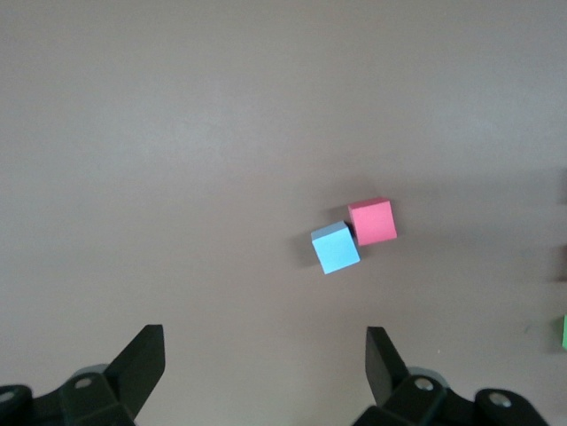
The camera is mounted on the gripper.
For the TCP to aim directly at the pink block at column 370, row 215, the required in-plane correction is fourteen centimetres to the right and three centimetres up.
The pink block at column 370, row 215 lies ahead of the gripper tips, along the gripper axis, by thirty-eight centimetres.
Relative to my fingers, the cube at column 333, row 243 is on my right.
